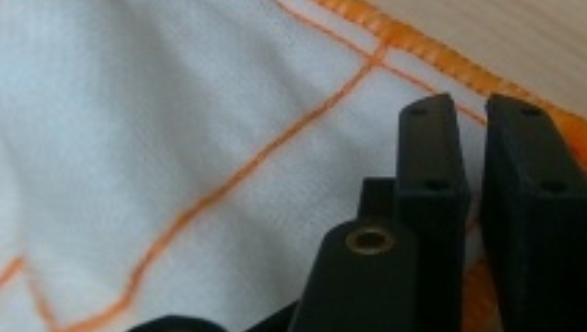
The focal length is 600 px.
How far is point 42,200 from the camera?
0.332ft

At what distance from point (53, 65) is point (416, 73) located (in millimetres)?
60

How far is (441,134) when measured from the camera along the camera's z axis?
8.4cm

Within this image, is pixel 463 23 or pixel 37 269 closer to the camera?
pixel 37 269

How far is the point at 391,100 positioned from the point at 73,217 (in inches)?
2.06

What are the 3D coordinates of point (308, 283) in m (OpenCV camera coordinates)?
(0.002, 0.012, 0.066)

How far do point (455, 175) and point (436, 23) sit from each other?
0.059 m

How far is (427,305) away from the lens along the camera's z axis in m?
0.076

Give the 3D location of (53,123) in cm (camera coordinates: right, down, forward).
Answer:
(-3.7, -0.7, 10.4)

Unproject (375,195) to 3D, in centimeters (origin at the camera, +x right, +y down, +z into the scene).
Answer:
(1.2, 0.4, 8.6)

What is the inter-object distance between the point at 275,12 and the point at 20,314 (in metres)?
0.067

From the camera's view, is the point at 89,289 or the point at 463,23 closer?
the point at 89,289

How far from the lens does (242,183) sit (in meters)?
0.099

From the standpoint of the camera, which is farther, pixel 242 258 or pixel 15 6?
pixel 15 6

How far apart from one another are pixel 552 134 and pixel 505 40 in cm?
4.6

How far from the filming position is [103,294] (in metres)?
0.094

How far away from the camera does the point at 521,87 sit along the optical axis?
4.57 inches

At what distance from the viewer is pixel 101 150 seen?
0.100m

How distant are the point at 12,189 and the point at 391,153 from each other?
6.5 centimetres

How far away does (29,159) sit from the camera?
0.104 metres

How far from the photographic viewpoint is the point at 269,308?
8.9cm
